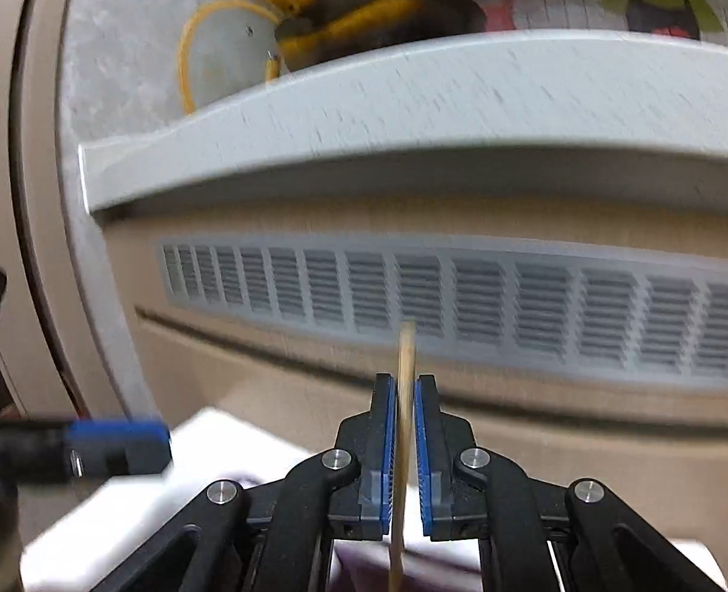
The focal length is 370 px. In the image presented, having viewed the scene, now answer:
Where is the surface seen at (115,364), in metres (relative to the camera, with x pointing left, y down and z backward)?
(0.424, 0.116, -0.524)

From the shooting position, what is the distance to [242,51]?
566 mm

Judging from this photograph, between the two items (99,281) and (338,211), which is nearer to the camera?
(338,211)

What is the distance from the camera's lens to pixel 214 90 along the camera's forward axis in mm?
542

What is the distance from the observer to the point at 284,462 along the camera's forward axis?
13.80 inches

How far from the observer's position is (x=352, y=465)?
0.254ft

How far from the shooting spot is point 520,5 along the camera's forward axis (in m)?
0.522

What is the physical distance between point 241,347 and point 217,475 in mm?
141

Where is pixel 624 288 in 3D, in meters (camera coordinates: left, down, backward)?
(-0.137, -0.003, -0.162)

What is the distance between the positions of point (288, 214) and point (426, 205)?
108mm

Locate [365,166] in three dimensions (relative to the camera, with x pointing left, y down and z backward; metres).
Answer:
(0.000, -0.080, -0.222)

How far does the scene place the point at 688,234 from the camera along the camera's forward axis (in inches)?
5.27

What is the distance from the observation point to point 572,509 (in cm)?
5.9

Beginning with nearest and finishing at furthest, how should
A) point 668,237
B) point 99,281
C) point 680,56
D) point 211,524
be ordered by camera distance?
point 211,524
point 680,56
point 668,237
point 99,281

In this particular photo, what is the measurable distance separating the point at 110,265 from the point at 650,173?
2.193ft

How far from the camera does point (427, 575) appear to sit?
0.442 ft

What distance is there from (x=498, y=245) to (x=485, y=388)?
0.313ft

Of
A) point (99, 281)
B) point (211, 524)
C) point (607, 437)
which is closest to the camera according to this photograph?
point (211, 524)

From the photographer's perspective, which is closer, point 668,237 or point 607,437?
point 668,237

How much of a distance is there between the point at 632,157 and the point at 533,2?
2.154 ft

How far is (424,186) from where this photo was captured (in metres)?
0.206

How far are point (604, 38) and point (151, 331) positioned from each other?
58.5 centimetres

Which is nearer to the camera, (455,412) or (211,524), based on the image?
(211,524)
